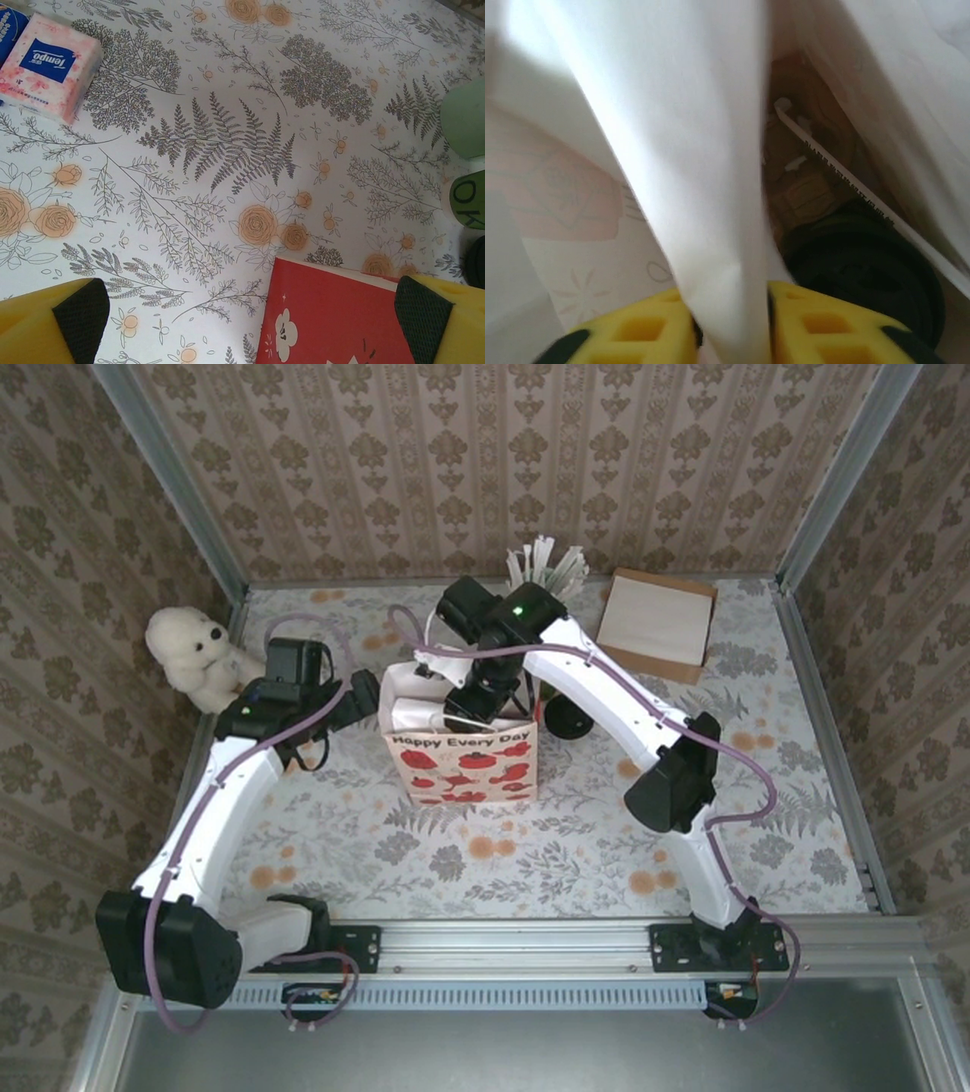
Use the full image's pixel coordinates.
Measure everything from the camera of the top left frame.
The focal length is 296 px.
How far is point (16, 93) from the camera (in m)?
0.224
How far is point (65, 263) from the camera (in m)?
0.240
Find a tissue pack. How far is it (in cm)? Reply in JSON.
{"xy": [53, 64], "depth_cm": 23.4}
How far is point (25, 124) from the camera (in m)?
0.247
